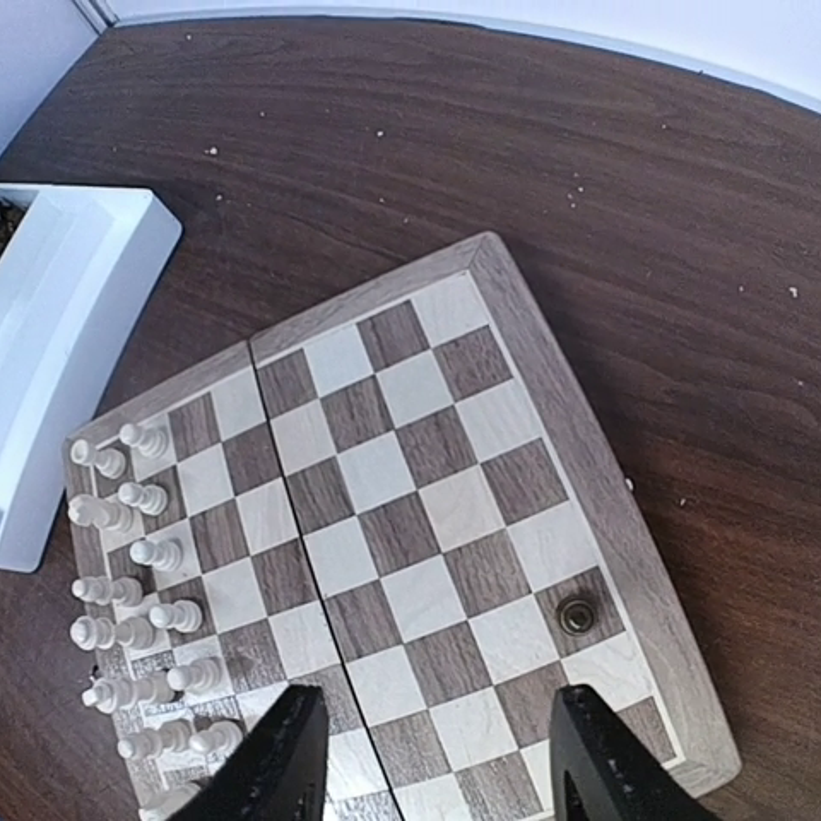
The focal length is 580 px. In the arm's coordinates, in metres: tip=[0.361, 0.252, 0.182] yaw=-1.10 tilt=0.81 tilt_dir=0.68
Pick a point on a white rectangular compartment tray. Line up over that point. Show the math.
White rectangular compartment tray: pixel (38, 337)
Going straight down, the gripper lands at: (511, 662)
Offset right in the image ≈ -0.328 m
Offset up in the image ≈ 0.198 m
Image right, in the arm's axes = (cos(yaw), sin(yaw)) = (cos(-1.10), sin(-1.10)) = (0.454, -0.891)
Image up, in the arm's axes = (-sin(yaw), cos(yaw)) = (0.891, 0.454)
Move = offset right * image right + offset up * image up = -0.328 * (0.454, -0.891) + 0.198 * (0.891, 0.454) = (0.028, 0.382) m
Goal = tip + move = (0.361, 0.252) + (0.028, 0.382) = (0.389, 0.634) m
Length of the move = sqrt(0.028^2 + 0.382^2) = 0.383 m
Lined up before the move (within 0.02 m)? 0.383 >= 0.02, so no
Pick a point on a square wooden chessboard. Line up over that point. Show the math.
Square wooden chessboard: pixel (389, 471)
Going straight down, the gripper lands at: (511, 662)
Offset right in the image ≈ -0.052 m
Offset up in the image ≈ 0.086 m
Image right, in the arm's axes = (cos(yaw), sin(yaw)) = (cos(-1.10), sin(-1.10)) = (0.454, -0.891)
Image up, in the arm's axes = (-sin(yaw), cos(yaw)) = (0.891, 0.454)
Move = offset right * image right + offset up * image up = -0.052 * (0.454, -0.891) + 0.086 * (0.891, 0.454) = (0.053, 0.085) m
Goal = tip + move = (0.361, 0.252) + (0.053, 0.085) = (0.414, 0.337) m
Length of the move = sqrt(0.053^2 + 0.085^2) = 0.100 m
Lined up before the move (within 0.02 m)? 0.100 >= 0.02, so no
